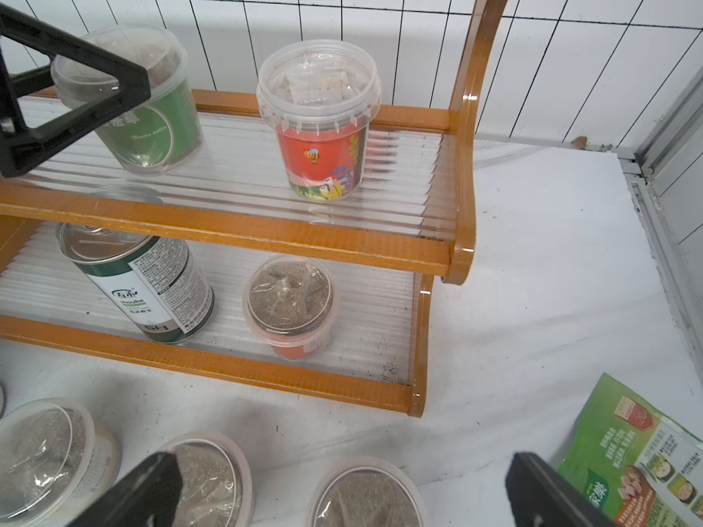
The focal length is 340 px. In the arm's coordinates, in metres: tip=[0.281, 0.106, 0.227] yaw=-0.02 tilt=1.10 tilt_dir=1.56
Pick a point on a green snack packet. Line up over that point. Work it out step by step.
Green snack packet: pixel (672, 488)
Spot straight below the gripper: (347, 514)
Error right in the image ≈ 0.249 m
Error up in the image ≈ 0.021 m
Image right, in the arm's axes = (cos(yaw), sin(yaw)) = (cos(-0.02), sin(-0.02)) = (1.000, -0.020)
Image up, in the arm's axes = (-sin(yaw), cos(yaw)) = (0.020, 1.000)
Move = error right · image right + error up · image up = 0.249 · (1.000, -0.020) + 0.021 · (0.020, 1.000) = (0.249, 0.016) m
Target = tip + move = (0.281, 0.106) + (0.249, 0.016) = (0.530, 0.122) m
Distance to move = √(0.249² + 0.016²) = 0.250 m
Lined up before the move (within 0.02 m)? 0.250 ≥ 0.02, so no
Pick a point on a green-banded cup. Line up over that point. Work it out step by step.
Green-banded cup: pixel (153, 123)
Spot straight below the gripper: (347, 514)
Error right in the image ≈ -0.123 m
Error up in the image ≈ 0.182 m
Image right, in the arm's axes = (cos(yaw), sin(yaw)) = (cos(-0.02), sin(-0.02)) = (1.000, -0.020)
Image up, in the arm's axes = (-sin(yaw), cos(yaw)) = (0.020, 1.000)
Move = error right · image right + error up · image up = -0.123 · (1.000, -0.020) + 0.182 · (0.020, 1.000) = (-0.119, 0.184) m
Target = tip + move = (0.281, 0.106) + (-0.119, 0.184) = (0.162, 0.290) m
Distance to move = √((-0.119)² + 0.184²) = 0.219 m
Lined up before the move (within 0.02 m)? 0.219 ≥ 0.02, so no
